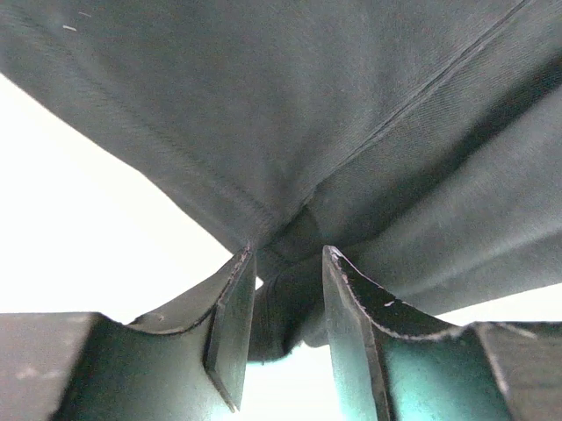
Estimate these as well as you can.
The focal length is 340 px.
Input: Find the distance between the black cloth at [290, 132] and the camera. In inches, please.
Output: 5 in, roughly.
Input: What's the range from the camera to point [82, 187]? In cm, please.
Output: Roughly 18 cm from the viewpoint.
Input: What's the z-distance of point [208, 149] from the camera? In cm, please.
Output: Around 14 cm.
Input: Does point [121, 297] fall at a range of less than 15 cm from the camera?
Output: no
